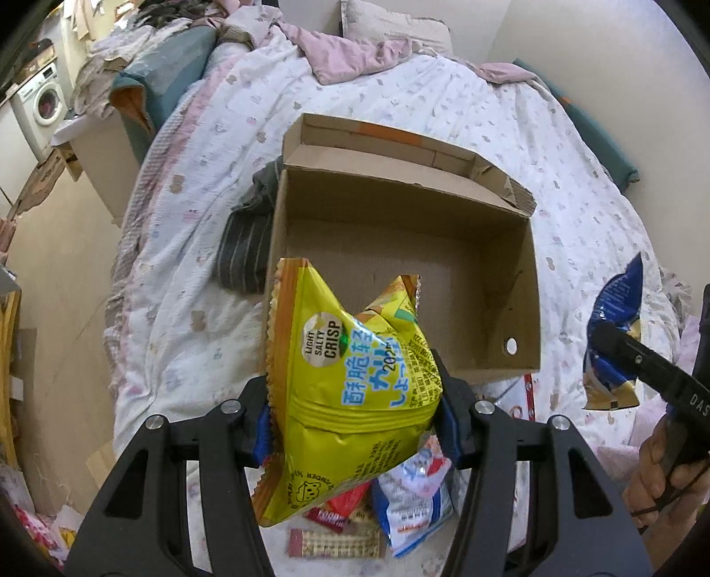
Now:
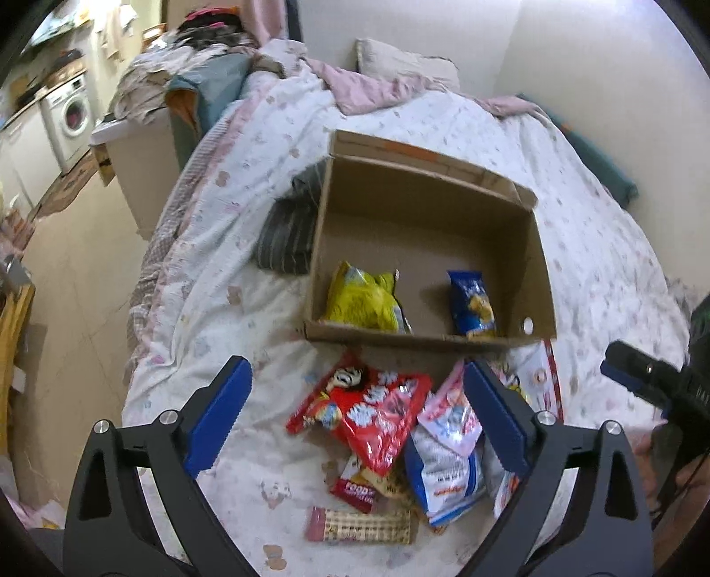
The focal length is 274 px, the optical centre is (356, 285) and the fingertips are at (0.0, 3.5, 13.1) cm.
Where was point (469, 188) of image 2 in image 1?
[455, 194]
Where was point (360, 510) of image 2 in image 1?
[333, 530]
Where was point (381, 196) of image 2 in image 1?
[349, 202]
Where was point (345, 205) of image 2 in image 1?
[309, 212]
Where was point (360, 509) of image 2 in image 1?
[333, 529]
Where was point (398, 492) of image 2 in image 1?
[367, 517]
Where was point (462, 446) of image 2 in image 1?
[426, 489]
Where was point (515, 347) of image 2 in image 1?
[494, 381]
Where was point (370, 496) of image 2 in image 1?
[341, 521]
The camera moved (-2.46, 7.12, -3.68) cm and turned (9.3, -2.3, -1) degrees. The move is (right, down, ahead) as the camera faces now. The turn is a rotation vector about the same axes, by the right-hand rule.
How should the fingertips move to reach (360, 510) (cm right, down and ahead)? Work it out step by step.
In image 1: (333, 530)
Lens distortion: too large to triangulate
Estimated depth ≈ 18.7 cm
Right of the camera ≈ 0.4 cm
Down from the camera ≈ 20.6 cm
From the fingertips = (right, down, depth) - fingertips = (0.4, 20.6, 18.7) - (0.0, 3.5, 13.1) = (0.4, 17.1, 5.6) cm
Would closing now pinch that exact spot? no
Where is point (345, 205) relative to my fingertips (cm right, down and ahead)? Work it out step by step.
In image 1: (309, 212)
Lens distortion: small
Corrected for the turn = (309, 212) rotated by (-9.3, 2.3, 1) degrees = (322, 258)
Disparity in y = 258 - 205 = 53 px
Pixels from centre = 258 - 285 = -27 px
Depth = (focal length · move down - pixels from centre · move ahead) / disparity = (274 · 7.12 - (-27) · (-3.68)) / 53 = (1950.88 - 99.36) / 53 = 1851.52 / 53 = 34.9 cm
Right of the camera ≈ -1.5 cm
Down from the camera ≈ -10.4 cm
From the fingertips = (right, down, depth) - fingertips = (-1.5, -10.4, 34.9) - (0.0, 3.5, 13.1) = (-1.5, -13.9, 21.8) cm
Would closing now pinch that exact spot? no
